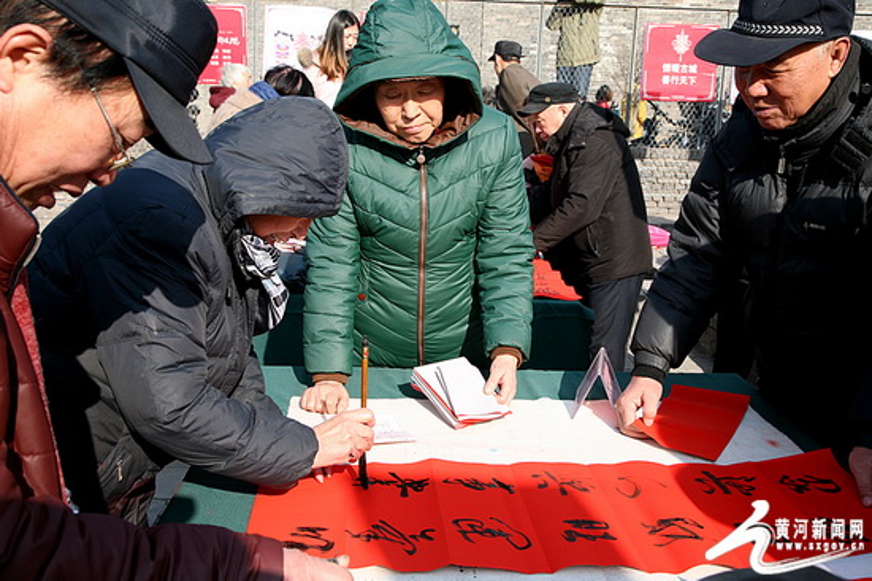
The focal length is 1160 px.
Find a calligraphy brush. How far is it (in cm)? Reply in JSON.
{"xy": [363, 404], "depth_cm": 222.7}
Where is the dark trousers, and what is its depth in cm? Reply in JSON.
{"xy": [612, 315], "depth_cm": 382.9}
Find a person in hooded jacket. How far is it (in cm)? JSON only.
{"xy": [184, 313], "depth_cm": 192.2}
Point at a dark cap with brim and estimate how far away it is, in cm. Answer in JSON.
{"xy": [547, 97], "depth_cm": 405.4}
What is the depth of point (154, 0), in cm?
156.8
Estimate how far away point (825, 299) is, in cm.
238.6
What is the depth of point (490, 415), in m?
2.411
